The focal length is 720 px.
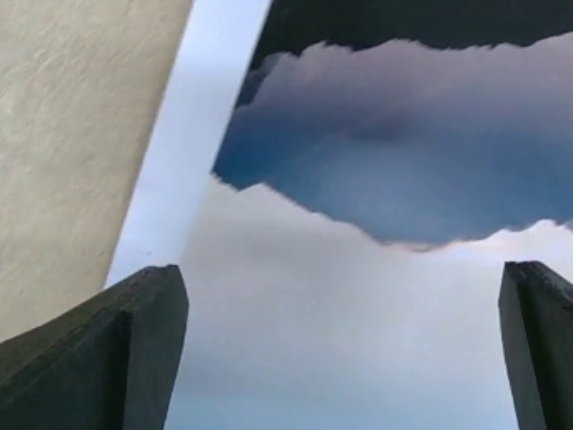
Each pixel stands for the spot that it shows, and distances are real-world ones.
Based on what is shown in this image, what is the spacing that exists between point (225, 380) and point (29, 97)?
0.092 m

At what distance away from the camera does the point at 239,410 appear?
214 millimetres

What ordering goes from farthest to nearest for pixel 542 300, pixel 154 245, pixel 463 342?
1. pixel 463 342
2. pixel 154 245
3. pixel 542 300

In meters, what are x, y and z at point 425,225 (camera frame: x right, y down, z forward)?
(0.038, 0.003, 0.192)

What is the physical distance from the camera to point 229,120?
0.175 meters

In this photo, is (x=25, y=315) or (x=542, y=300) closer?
(x=542, y=300)

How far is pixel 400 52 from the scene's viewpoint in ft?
0.559

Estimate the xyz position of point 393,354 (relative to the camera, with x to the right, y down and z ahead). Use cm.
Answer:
(3.2, 4.0, 21.0)

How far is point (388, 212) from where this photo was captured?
0.189 m

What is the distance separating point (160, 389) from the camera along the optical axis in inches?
5.48

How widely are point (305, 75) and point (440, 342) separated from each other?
0.295 ft

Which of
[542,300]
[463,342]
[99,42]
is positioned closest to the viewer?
[542,300]

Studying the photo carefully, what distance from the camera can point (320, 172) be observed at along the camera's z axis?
0.599 feet

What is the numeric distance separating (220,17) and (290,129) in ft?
0.104

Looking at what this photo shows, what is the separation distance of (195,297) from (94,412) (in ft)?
0.281

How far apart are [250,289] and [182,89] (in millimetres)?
57

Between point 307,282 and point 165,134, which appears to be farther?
point 307,282

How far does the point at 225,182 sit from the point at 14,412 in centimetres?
9.9

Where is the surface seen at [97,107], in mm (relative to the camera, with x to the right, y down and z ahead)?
(-43, -25, 173)

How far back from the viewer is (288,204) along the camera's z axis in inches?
7.31

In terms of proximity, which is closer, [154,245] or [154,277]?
[154,277]

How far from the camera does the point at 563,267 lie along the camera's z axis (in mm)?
202

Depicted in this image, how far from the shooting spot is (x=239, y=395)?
0.211 m
